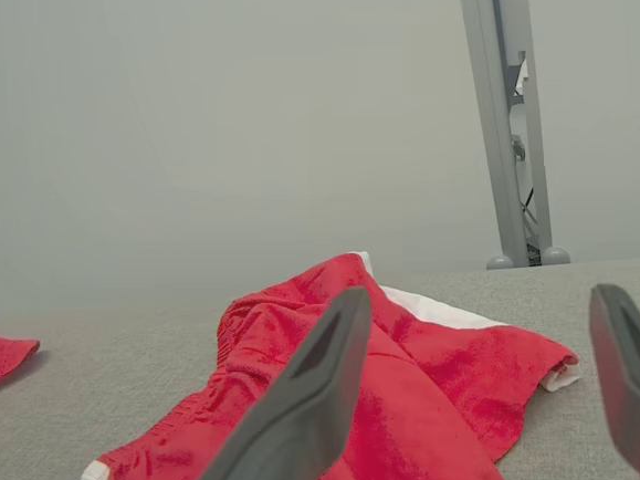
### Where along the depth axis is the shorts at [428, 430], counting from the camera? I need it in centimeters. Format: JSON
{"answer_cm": 23.4}

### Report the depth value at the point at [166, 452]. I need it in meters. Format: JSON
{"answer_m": 0.291}

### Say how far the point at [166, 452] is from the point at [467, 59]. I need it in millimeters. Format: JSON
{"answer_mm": 510}

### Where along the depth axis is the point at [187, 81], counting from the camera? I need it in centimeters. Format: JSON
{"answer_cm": 75.2}

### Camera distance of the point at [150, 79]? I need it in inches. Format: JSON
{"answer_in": 30.3}

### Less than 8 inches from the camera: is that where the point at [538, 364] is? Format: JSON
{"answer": false}

